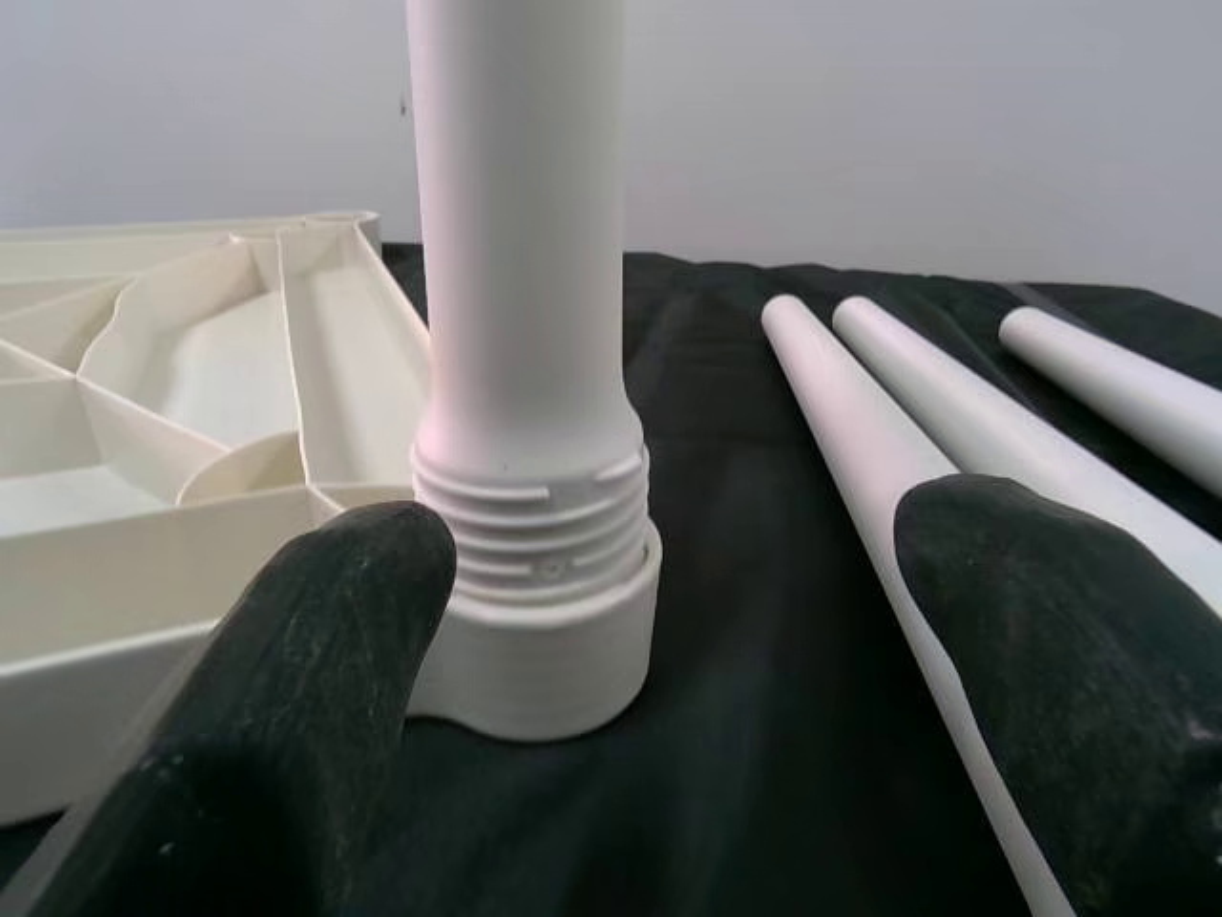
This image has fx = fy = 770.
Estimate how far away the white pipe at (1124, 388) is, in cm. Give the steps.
Actual span ~ 3.0 cm
Opposite edges: (1105, 418), (1145, 357)
Span in the image = sqrt((1145 - 1105)**2 + (418 - 357)**2) = 73 px
Distance from the camera = focal length * actual span / span in the image = 770 * 3.0 / 73 = 31.6 cm
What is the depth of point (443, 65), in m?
0.12
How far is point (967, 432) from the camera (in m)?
0.23
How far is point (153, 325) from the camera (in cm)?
39.3
